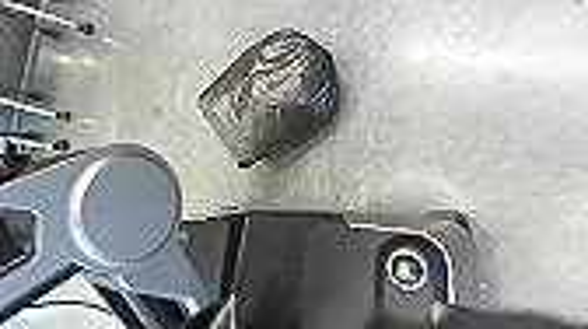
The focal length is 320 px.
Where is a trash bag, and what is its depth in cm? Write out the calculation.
Location: (267, 103)
Edge pixels: (217, 134), (330, 58)
Apparent size = √((330 - 217)² + (134 - 58)²) = 136 px
Physical size ≈ 32.7 cm
Distance = focal length × physical size / apparent size = 320 × 32.7 / 136 = 76.9 cm
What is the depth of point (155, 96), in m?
1.335
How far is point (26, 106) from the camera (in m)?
1.694
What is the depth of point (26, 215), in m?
0.287
